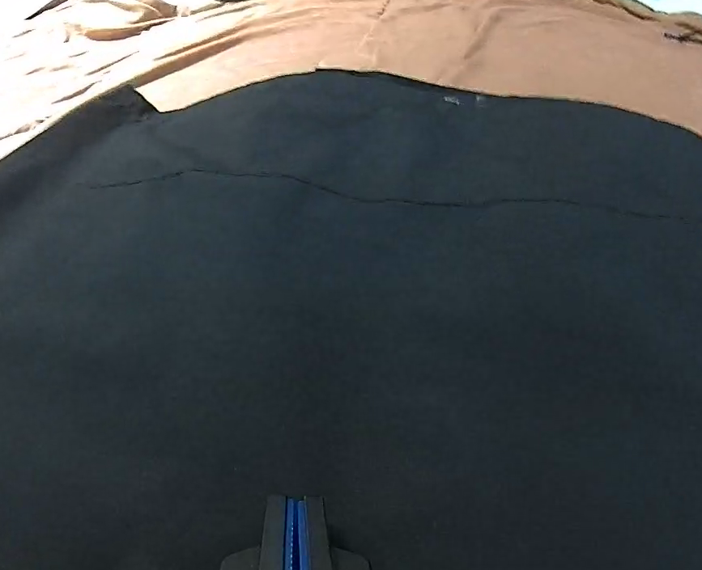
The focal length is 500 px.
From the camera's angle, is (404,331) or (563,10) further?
(563,10)

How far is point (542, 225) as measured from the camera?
19.9 cm

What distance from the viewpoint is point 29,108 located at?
539 millimetres

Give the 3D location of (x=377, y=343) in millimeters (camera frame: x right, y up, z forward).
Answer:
(9, -18, 163)

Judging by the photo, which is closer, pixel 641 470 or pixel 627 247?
pixel 641 470

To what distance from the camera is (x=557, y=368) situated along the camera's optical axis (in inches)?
5.82

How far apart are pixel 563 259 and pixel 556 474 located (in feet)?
0.287

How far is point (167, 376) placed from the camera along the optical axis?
16.2cm

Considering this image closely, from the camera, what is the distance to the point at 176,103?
43.5cm

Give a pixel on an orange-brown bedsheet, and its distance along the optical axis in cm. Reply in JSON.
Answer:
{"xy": [457, 29], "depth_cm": 50.7}

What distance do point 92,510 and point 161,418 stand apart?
0.037 meters

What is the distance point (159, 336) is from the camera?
17.5cm

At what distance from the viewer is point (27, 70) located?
67.4cm

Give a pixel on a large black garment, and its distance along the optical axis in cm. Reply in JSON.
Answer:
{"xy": [376, 338], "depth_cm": 16.5}

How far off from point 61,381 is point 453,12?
59.4 cm

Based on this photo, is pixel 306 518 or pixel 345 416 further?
pixel 345 416

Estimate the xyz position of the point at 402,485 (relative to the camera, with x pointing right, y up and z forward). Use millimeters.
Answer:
(14, -52, 125)

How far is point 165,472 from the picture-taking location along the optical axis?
13.4cm

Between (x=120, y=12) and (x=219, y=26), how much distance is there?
340 mm
